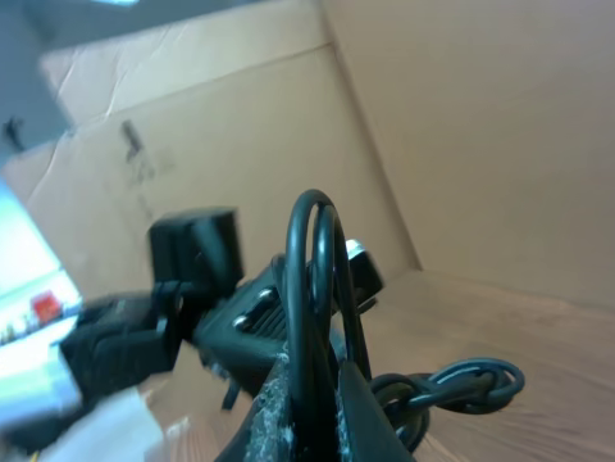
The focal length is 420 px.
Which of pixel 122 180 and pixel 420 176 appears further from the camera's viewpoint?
pixel 420 176

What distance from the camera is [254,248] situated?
1.029 m

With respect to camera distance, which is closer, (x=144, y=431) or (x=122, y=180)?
(x=122, y=180)

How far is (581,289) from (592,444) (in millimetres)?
308

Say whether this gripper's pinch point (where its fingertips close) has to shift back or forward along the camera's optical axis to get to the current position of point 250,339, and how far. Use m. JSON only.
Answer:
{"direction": "forward", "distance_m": 0.131}

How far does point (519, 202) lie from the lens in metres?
0.754

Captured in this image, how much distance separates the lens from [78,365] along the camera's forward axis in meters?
0.306

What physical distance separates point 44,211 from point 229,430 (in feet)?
1.863

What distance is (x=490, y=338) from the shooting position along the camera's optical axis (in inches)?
30.01

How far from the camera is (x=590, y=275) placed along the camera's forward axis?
68.9cm

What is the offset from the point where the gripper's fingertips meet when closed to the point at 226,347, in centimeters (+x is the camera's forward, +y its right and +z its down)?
(13.1, -4.9, 2.8)

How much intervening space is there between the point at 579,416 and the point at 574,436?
0.117 feet

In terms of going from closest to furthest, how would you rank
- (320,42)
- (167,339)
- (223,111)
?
(167,339) → (223,111) → (320,42)

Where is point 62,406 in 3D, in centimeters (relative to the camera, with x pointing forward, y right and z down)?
(30.6, -17.5, 12.5)

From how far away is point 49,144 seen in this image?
2.734 feet

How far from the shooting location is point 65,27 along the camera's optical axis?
3.308 metres

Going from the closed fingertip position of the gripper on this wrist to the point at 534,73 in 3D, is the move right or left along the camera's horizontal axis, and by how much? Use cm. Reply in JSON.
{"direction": "right", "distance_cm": 34.7}

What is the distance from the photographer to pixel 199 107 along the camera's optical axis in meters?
0.959

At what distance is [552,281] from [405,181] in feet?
1.354

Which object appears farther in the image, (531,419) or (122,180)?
(122,180)

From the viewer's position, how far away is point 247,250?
1021 millimetres

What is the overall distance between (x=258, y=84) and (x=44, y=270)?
10.000ft

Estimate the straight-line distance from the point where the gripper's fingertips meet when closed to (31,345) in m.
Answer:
0.302

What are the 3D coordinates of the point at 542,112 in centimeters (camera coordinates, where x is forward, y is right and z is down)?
(63.7, 37.4, -18.9)

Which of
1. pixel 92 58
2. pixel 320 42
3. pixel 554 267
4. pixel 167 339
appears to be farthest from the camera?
pixel 320 42

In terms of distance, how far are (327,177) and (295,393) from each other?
3.427 feet

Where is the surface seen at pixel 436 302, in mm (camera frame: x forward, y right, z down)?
(964, 304, 167)
